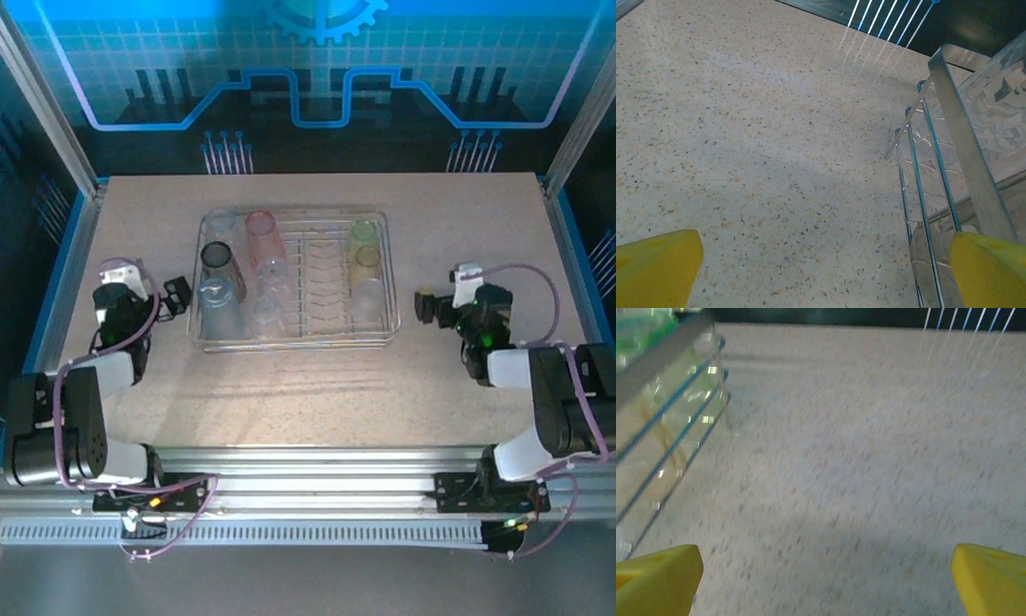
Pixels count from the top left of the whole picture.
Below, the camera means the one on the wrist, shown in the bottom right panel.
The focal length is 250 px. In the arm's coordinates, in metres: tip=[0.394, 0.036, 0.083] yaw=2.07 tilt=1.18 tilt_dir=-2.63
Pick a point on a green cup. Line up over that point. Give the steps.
Green cup: at (642, 330)
Spot straight below the gripper: (828, 606)
Offset right in the picture: about -0.121 m
Offset up in the picture: about 0.142 m
Picture right, in the arm's axes = (cos(yaw), sin(yaw)) = (cos(2.07), sin(2.07)) = (-0.479, 0.878)
Picture up, in the arm's axes = (-sin(yaw), cos(yaw)) = (-0.878, -0.479)
Move = offset right * picture right + offset up * picture up = -0.121 * (-0.479, 0.878) + 0.142 * (-0.878, -0.479) = (-0.067, -0.174) m
Goal = tip + move = (0.394, 0.036) + (-0.067, -0.174) = (0.327, -0.138) m
Length of the move = sqrt((-0.067)^2 + (-0.174)^2) = 0.186 m
Lined up already (within 0.02 m)? 0.186 >= 0.02, so no
